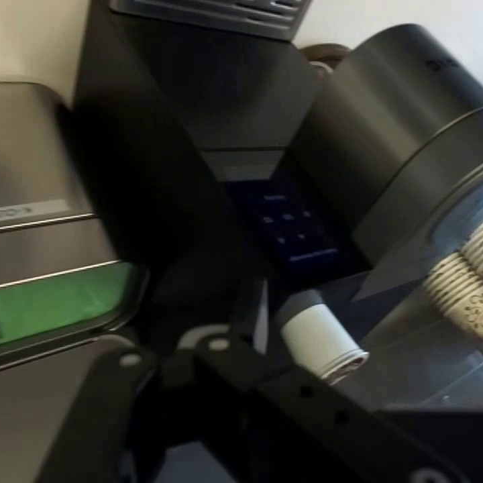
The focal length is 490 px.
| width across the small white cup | 4.0 centimetres |
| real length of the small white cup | 6.2 centimetres |
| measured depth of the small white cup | 32.2 centimetres |
